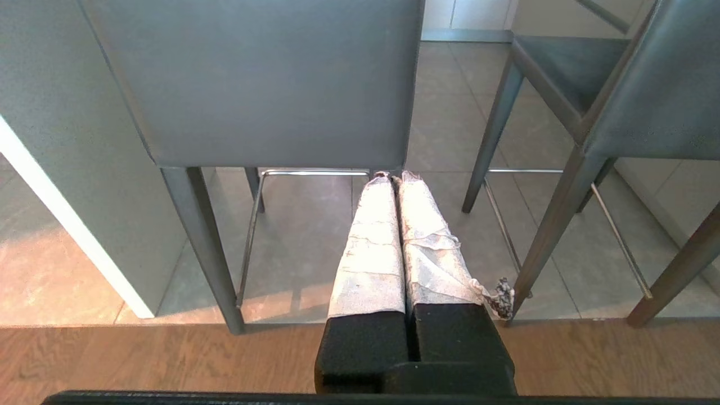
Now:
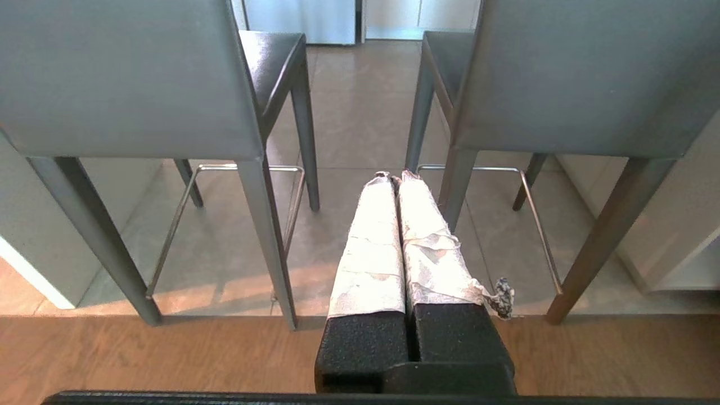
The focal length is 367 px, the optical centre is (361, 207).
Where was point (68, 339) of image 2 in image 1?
[153, 349]
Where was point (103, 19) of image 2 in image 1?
[292, 29]
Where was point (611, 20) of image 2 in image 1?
out of view
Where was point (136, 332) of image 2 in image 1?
[220, 341]
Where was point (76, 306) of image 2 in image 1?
[155, 315]
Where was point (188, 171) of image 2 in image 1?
[256, 176]
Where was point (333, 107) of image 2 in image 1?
hidden
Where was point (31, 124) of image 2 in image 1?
[178, 135]
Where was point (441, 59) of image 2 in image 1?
[545, 64]
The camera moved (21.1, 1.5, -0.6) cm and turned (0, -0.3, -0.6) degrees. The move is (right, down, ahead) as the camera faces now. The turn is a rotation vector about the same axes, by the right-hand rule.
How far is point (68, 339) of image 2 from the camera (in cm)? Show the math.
Match in image 1: (153, 349)
Lens distortion: small
Corrected for the turn = (153, 349) rotated by (0, 0.3, 0.6) degrees = (154, 346)
Shift in x = 154 - 68 = 86 px
Pixels from centre = 154 - 361 = -207 px
Depth = (focal length * move right - pixels from centre * move ahead) / shift = (367 * 21.1 - (-207) * (-0.6)) / 86 = (7743.7 - 124.2) / 86 = 7619.5 / 86 = 88.6 cm
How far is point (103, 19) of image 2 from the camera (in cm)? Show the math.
Match in image 1: (292, 29)
Lens distortion: small
Corrected for the turn = (292, 29) rotated by (0, 0.3, 0.6) degrees = (296, 28)
Shift in x = 296 - 103 = 193 px
Pixels from centre = 296 - 361 = -65 px
Depth = (focal length * move right - pixels from centre * move ahead) / shift = (367 * 21.1 - (-65) * (-0.6)) / 193 = (7743.7 - 39) / 193 = 7704.7 / 193 = 39.9 cm
